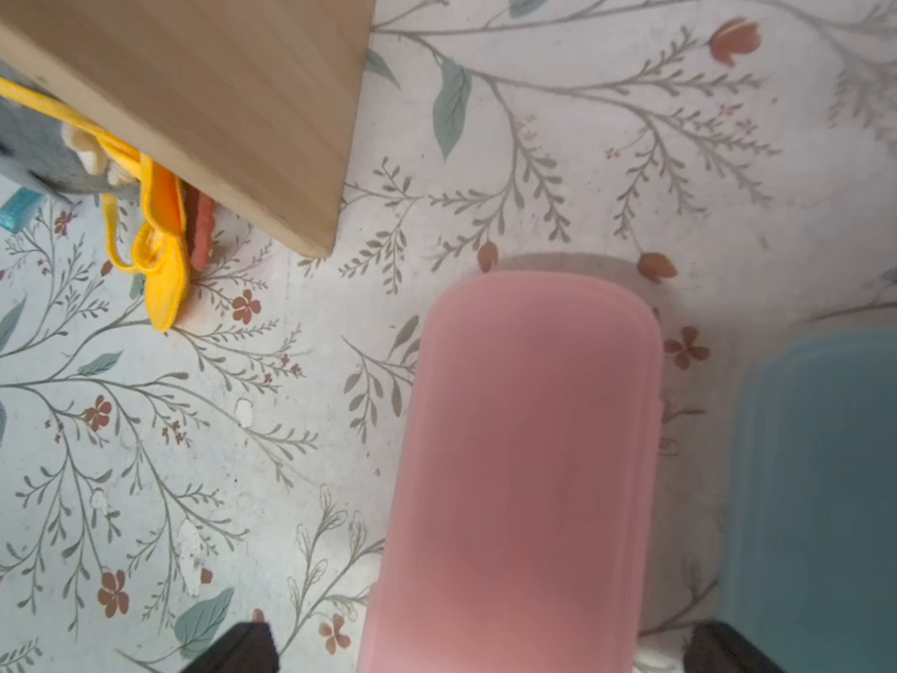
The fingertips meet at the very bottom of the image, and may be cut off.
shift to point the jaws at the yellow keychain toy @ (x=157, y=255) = Left 146 millimetres / up 50 millimetres.
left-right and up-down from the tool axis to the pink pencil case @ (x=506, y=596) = Right 7 millimetres / down 30 millimetres.
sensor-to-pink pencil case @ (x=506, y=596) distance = 143 millimetres.
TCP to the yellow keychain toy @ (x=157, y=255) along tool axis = 141 millimetres.
